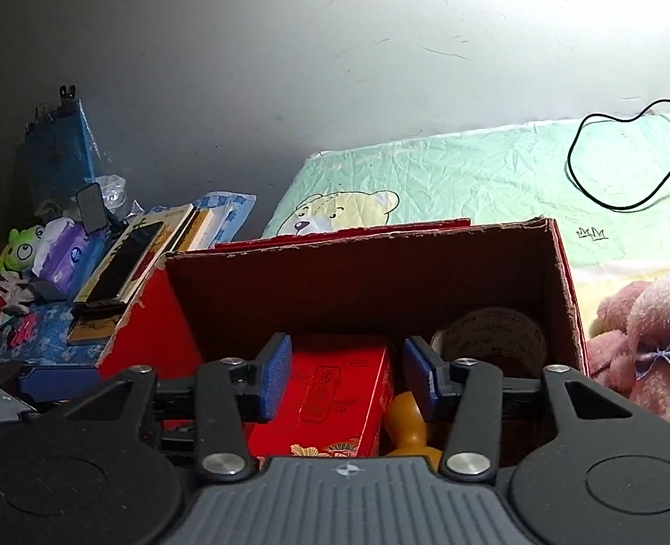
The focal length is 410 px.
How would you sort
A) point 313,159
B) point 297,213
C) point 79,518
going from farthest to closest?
point 313,159 → point 297,213 → point 79,518

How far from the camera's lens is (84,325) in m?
0.488

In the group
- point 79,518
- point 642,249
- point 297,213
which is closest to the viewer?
point 79,518

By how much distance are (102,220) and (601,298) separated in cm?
69.5

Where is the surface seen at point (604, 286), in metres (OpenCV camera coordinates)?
(0.222, 0.016, 0.294)

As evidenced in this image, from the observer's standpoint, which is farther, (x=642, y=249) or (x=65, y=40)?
(x=65, y=40)

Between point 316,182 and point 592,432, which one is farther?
point 316,182

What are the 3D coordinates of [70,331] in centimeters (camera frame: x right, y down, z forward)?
(-36.9, 8.8, 49.5)

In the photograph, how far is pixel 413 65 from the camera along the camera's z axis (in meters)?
0.501

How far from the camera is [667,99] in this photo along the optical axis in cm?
42.1

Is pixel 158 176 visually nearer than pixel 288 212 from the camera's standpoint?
No

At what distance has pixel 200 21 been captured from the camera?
20.01 inches

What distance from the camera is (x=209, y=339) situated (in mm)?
330

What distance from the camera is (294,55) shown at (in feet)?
1.723

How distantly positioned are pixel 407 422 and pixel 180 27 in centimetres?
60.1

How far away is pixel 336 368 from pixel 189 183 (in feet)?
1.803

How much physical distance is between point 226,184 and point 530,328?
578 millimetres

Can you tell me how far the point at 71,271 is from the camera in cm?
59.2

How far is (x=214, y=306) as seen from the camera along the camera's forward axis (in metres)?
0.308

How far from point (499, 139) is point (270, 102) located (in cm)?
33.4

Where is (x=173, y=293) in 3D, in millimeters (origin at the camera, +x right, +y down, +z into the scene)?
(-124, 17, 305)

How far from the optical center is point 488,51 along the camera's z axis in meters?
0.463

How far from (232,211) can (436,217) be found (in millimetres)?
308
